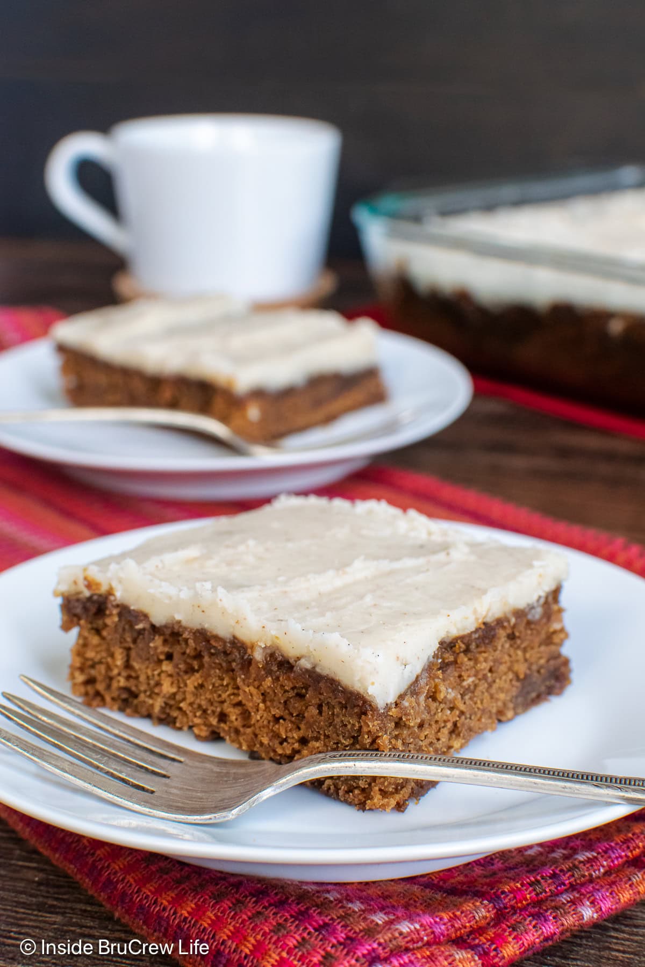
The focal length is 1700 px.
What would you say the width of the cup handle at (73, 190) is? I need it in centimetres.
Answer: 2.6cm.
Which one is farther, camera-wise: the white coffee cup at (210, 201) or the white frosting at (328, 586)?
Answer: The white coffee cup.
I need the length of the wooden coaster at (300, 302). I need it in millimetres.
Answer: 85mm.
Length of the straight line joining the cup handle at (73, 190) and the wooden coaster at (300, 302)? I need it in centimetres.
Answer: 9.8cm.
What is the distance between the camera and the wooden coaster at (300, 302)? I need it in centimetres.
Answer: 64.7cm.
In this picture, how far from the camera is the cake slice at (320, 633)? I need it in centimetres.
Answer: 34.0cm.
